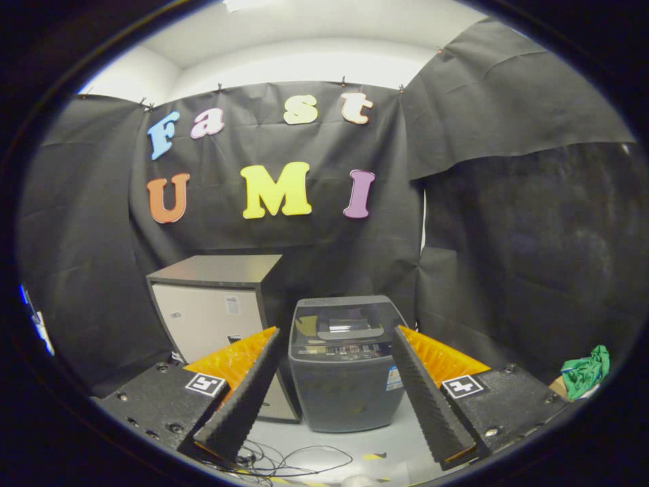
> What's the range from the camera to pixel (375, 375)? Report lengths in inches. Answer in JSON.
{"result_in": 20.1}
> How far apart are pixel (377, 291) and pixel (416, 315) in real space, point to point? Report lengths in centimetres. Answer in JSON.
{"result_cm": 28.0}
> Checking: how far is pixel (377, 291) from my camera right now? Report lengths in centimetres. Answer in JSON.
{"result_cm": 119.6}
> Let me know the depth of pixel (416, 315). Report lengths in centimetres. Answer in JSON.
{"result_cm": 108.6}
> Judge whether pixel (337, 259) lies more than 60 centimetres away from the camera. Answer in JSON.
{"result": true}
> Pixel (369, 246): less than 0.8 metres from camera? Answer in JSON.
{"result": false}
